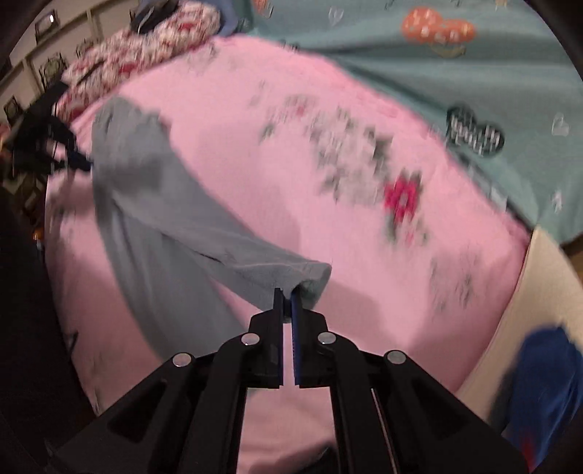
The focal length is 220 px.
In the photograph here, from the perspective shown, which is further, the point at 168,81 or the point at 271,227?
the point at 168,81

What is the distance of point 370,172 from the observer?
337 mm

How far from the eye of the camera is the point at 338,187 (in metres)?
0.320

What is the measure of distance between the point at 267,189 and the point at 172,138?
0.234 m

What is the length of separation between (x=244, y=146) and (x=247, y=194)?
0.334 ft

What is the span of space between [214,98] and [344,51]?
1.156ft

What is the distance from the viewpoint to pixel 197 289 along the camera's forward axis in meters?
0.248

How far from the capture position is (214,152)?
34.1cm

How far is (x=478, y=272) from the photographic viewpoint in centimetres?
28.6

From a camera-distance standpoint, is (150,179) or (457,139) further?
(457,139)

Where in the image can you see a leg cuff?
(306, 277)

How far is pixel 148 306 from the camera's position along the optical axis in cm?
23.1

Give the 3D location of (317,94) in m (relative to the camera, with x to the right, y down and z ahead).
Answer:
(0.066, -0.322, 0.424)

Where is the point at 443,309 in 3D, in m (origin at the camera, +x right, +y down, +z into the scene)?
(0.232, 0.105, 0.264)

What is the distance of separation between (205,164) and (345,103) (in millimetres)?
321

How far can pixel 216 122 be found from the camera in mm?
378

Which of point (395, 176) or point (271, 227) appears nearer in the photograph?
point (271, 227)

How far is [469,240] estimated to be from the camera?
0.306 m
